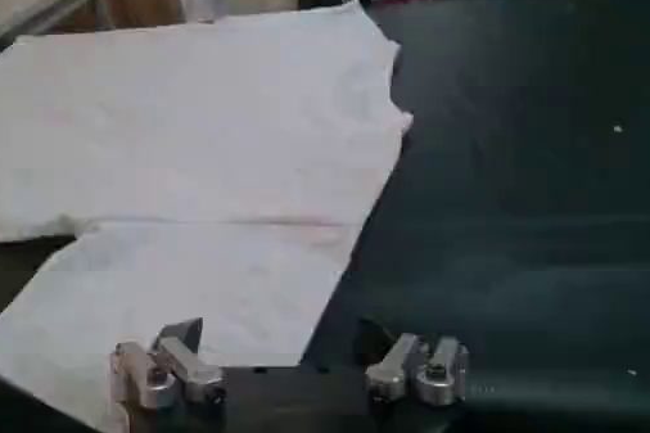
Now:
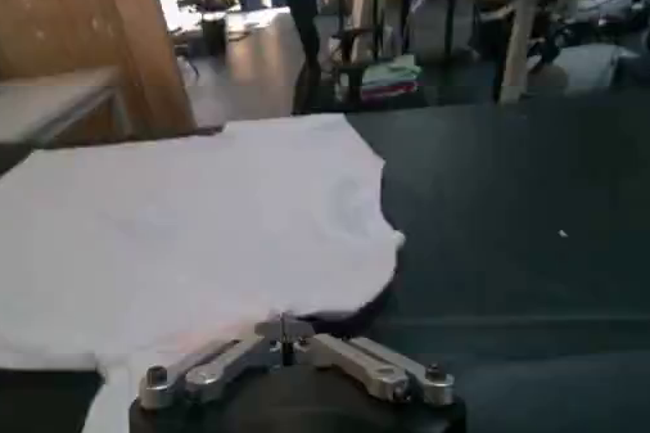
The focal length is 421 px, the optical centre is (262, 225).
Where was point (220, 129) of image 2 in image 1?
[218, 20]
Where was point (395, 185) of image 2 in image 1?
[414, 75]
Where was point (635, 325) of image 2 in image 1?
out of view
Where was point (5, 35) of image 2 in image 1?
out of view
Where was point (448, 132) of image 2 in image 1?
[476, 21]
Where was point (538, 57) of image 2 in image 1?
out of view
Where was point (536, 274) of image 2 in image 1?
[578, 163]
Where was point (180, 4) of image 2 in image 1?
out of view
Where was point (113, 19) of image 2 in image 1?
out of view
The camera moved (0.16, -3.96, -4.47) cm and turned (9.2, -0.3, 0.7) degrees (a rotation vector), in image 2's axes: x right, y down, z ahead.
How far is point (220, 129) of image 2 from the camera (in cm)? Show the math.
Same point in image 1: (218, 20)
Lens distortion: small
Without the rotation = (218, 20) rotated by (-9.2, 0.3, -0.7) degrees = (221, 99)
Parallax in y = 99 - 129 = -30 px
Pixels from centre = 99 - 225 = -126 px
Depth = (focal length · move down - pixels from centre · move ahead) / parallax = (421 · (-3.96) - (-126) · (-4.47)) / (-30) = (-1667.16 - 563.22) / (-30) = -2230.38 / (-30) = 74.3 cm
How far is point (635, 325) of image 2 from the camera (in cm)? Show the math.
Same point in image 1: out of view, so can't triangulate
Estimated depth ≈ 29.4 cm
